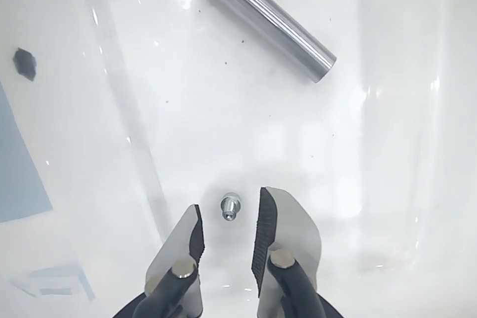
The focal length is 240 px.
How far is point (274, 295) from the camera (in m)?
0.081
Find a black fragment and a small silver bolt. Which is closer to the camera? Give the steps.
Black fragment: at (24, 60), depth ≈ 12.2 cm
Small silver bolt: at (230, 204), depth ≈ 14.9 cm
Compare the depths: 12.2 < 14.9
Answer: black fragment
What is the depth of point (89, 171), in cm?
14.7
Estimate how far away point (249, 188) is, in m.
0.151
